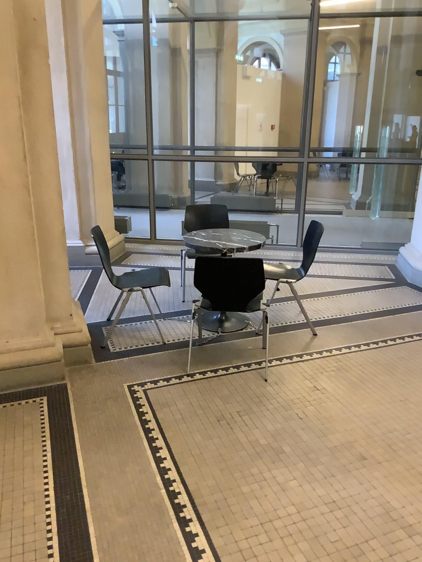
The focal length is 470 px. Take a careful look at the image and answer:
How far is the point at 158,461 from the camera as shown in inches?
87.7

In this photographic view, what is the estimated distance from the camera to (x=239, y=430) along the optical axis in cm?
246

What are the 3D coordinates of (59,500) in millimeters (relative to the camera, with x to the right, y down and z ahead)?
(-642, 962, 1987)

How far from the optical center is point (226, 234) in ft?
12.1

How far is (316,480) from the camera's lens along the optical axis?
2.11 metres

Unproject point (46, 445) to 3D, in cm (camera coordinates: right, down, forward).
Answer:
(-82, 85, 233)

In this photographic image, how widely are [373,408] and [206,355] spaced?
114 cm

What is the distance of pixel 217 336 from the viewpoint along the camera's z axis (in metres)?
3.42

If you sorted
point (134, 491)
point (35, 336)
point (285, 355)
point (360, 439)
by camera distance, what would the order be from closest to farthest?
point (134, 491) < point (360, 439) < point (35, 336) < point (285, 355)

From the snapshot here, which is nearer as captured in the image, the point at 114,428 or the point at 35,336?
the point at 114,428

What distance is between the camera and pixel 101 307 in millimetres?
4133

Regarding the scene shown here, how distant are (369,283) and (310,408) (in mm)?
2437

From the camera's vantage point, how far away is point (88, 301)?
427 cm

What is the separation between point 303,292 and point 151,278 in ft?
5.09

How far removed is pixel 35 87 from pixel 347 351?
8.63 ft

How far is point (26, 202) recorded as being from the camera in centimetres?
267

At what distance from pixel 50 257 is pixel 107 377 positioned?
842 millimetres

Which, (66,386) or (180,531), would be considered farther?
(66,386)

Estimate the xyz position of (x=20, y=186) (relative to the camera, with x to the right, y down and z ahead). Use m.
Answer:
(-1.07, -0.50, 2.63)

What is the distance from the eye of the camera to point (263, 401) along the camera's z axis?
2723mm

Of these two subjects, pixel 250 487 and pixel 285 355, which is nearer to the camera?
pixel 250 487

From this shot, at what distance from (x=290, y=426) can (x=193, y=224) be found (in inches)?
90.7

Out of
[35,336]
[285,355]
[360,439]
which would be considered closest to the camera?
[360,439]
